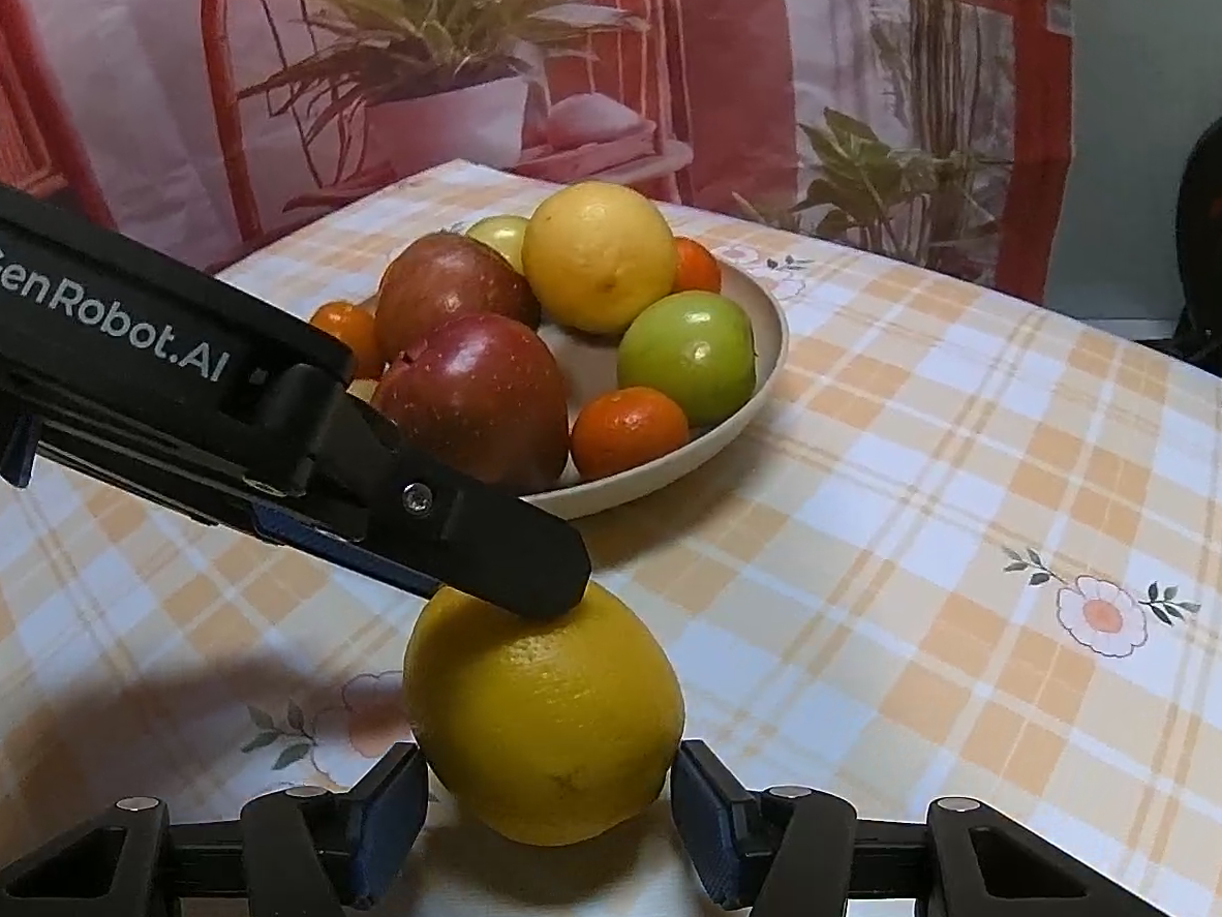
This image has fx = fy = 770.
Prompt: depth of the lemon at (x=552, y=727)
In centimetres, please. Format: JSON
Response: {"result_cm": 12.2}

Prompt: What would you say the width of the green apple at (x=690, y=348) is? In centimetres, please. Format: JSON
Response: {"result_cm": 4.6}

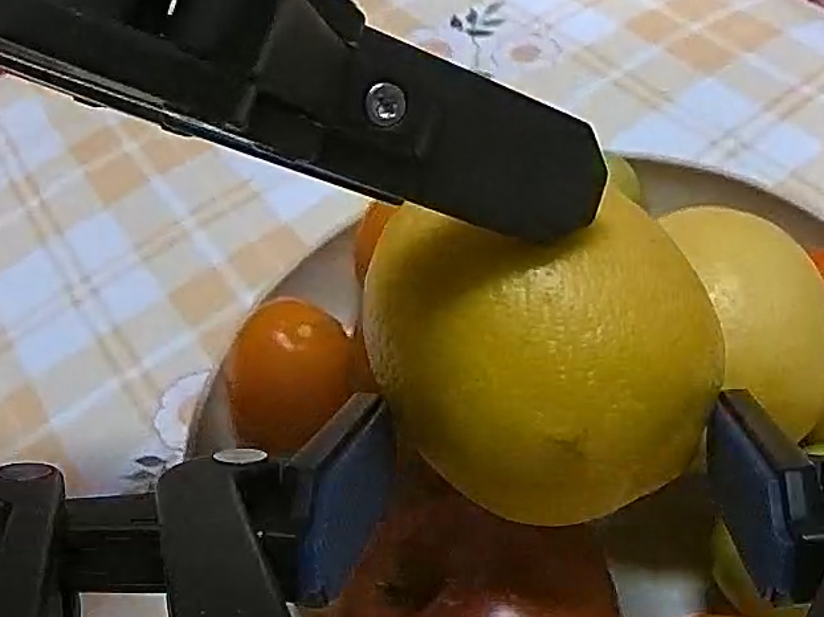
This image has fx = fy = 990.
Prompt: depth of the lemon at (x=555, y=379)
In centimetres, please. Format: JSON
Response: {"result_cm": 12.3}

